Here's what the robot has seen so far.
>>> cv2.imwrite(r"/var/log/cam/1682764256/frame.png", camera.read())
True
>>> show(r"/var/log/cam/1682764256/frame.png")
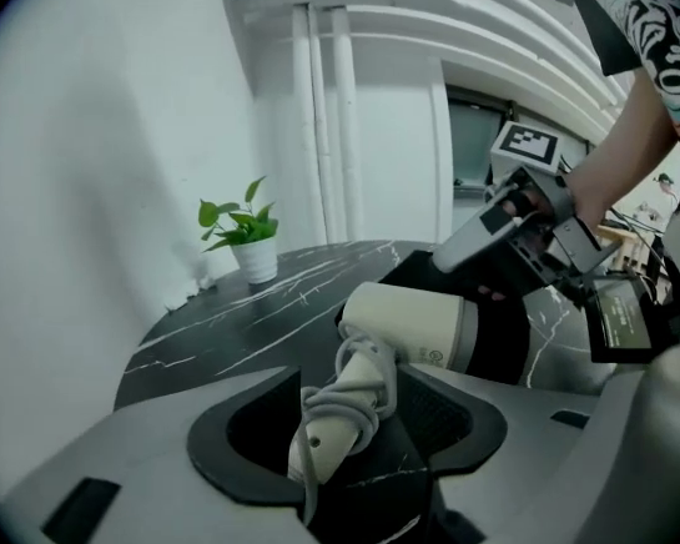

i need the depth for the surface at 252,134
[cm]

79.8 cm.

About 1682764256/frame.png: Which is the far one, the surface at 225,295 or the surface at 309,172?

The surface at 309,172.

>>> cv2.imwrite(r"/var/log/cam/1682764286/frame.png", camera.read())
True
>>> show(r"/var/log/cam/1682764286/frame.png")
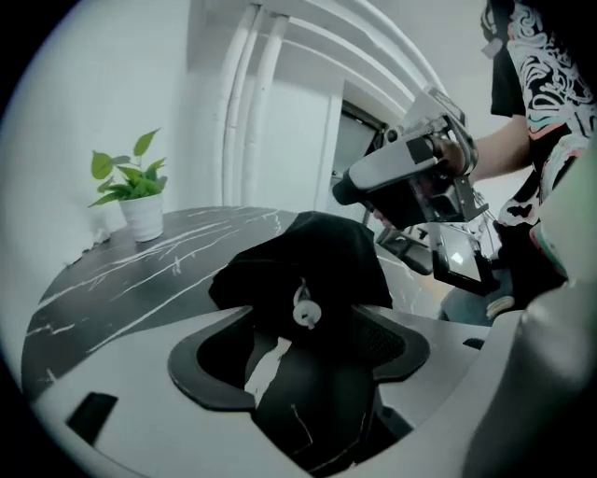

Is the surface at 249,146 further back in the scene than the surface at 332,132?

No.

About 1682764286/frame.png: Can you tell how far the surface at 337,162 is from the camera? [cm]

154.9 cm.

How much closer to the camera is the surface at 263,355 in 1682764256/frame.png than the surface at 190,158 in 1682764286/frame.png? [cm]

38.3 cm.

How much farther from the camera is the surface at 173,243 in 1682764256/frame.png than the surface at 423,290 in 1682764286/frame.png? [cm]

15.2 cm.

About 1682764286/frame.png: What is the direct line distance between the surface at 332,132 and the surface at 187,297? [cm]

125.0 cm.

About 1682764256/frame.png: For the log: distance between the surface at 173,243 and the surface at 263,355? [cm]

37.7 cm.

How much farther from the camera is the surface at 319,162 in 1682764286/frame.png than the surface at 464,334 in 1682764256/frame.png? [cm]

88.5 cm.

